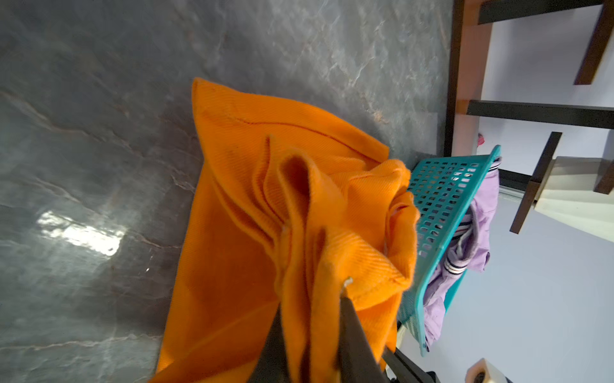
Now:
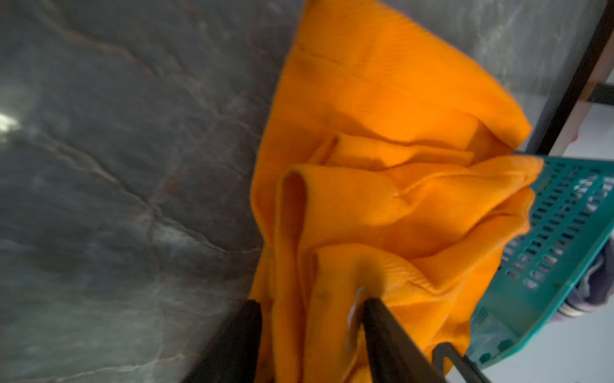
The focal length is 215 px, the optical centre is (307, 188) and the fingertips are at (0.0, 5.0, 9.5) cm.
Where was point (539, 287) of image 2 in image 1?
[427, 254]
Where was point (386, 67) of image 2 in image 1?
[251, 112]
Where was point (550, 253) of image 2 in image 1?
[435, 228]
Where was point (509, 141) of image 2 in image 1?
[375, 157]
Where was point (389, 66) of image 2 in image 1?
[253, 112]
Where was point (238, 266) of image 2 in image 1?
[172, 258]
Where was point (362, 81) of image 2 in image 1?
[242, 121]
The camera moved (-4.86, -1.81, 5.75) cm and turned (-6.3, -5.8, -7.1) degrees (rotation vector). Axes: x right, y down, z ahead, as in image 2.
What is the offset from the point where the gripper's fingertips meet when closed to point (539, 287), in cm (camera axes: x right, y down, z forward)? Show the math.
In image 1: (427, 254)
Lens distortion: small
Corrected for the turn = (427, 254) rotated by (6.3, 5.8, 7.1) degrees = (445, 248)
Parallax in x = 445 - 539 = -94 px
Pixels from centre = 445 - 307 = 138 px
Depth = (focal length * move right - pixels from centre * move ahead) / parallax = (215 * (-4.86) - 138 * 5.75) / (-94) = (-1044.9 - 793.5) / (-94) = -1838.4 / (-94) = 19.6 cm
Right of the camera ≈ 21.2 cm
Down from the camera ≈ 8.4 cm
From the fingertips = (right, down, depth) - fingertips = (21.2, 8.4, 19.6) - (0.0, 5.0, 9.5) = (21.2, 3.4, 10.1) cm
Between the fingers? no
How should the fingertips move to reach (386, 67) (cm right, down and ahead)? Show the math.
In image 1: (251, 112)
Lens distortion: small
Corrected for the turn = (251, 112) rotated by (6.3, 5.8, 7.1) degrees = (283, 81)
Parallax in x = 283 - 386 = -103 px
Pixels from centre = 283 - 307 = -24 px
Depth = (focal length * move right - pixels from centre * move ahead) / parallax = (215 * (-4.86) - (-24) * 5.75) / (-103) = (-1044.9 - (-138)) / (-103) = -906.9 / (-103) = 8.8 cm
Right of the camera ≈ 3.2 cm
Down from the camera ≈ -4.6 cm
From the fingertips = (right, down, depth) - fingertips = (3.2, -4.6, 8.8) - (0.0, 5.0, 9.5) = (3.2, -9.6, -0.7) cm
Between the fingers? no
